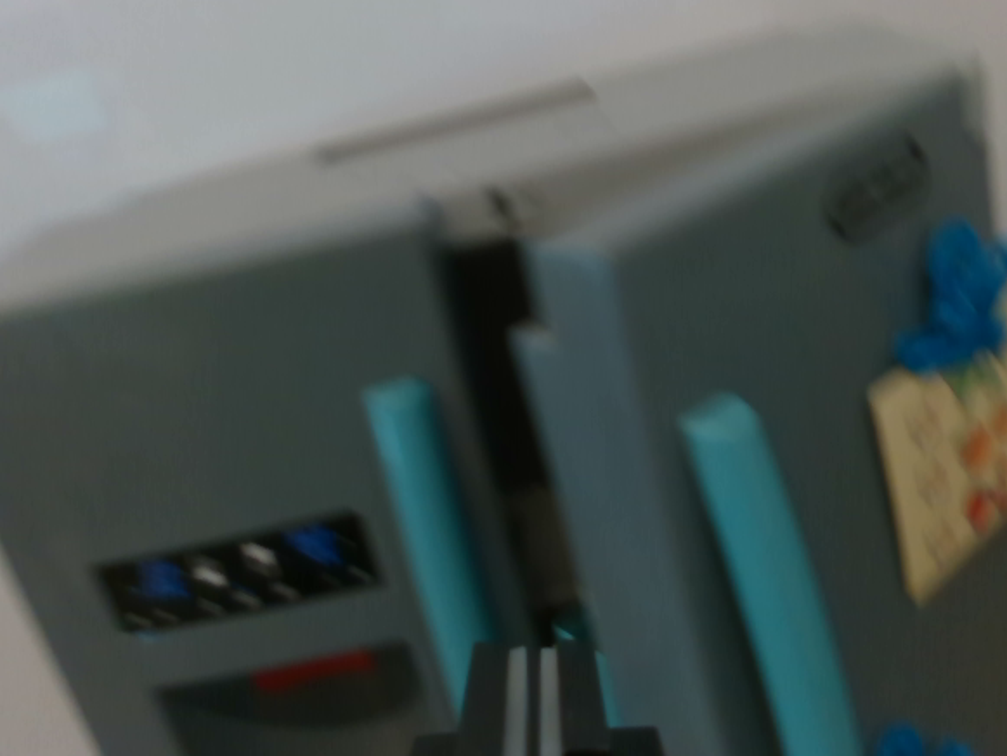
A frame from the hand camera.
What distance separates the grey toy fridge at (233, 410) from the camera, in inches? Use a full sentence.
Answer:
The distance between the lens and the grey toy fridge at (233, 410) is 11.8 inches.
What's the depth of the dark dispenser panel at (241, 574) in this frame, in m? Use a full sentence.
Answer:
The depth of the dark dispenser panel at (241, 574) is 0.317 meters.
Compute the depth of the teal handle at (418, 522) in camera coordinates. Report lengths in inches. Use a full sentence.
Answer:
Along the camera's viewing axis, the teal handle at (418, 522) is 11.8 inches out.
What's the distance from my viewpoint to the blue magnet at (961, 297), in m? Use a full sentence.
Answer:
From where the picture was taken, the blue magnet at (961, 297) is about 0.300 meters away.
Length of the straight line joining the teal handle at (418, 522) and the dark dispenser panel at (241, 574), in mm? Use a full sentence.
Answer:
The distance separating the teal handle at (418, 522) and the dark dispenser panel at (241, 574) is roughly 59 millimeters.
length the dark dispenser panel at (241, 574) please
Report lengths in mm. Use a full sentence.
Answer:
The true length of the dark dispenser panel at (241, 574), not its pixel size, is 79 millimeters.
